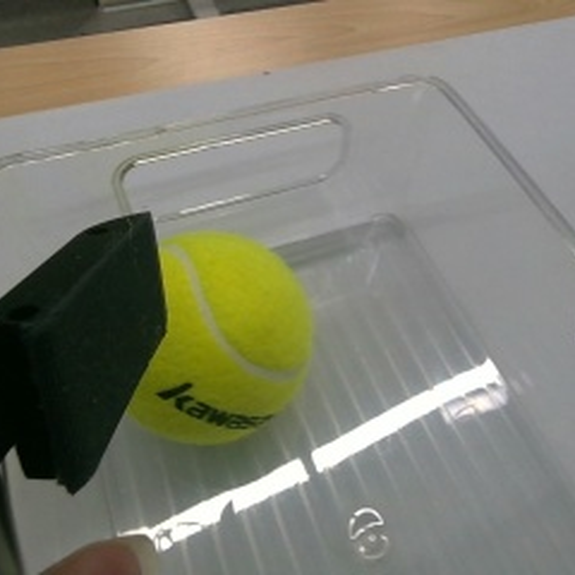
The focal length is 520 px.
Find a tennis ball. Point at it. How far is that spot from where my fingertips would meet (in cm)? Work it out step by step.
Where the fingertips would meet: at (363, 265), depth ≈ 10.8 cm
Tennis ball: at (221, 379), depth ≈ 14.6 cm
Ahead = object depth − fingertip depth = 14.6 − 10.8 = 3.8 cm
Right of the fingertips ≈ -3.8 cm
Down from the fingertips ≈ 3.0 cm
Distance = √(ahead² + right² + down²) = √(3.8² + (-3.8)² + 3.0²) = 6.2 cm
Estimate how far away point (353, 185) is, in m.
0.257
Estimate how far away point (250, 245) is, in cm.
15.9
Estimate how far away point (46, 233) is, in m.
0.192
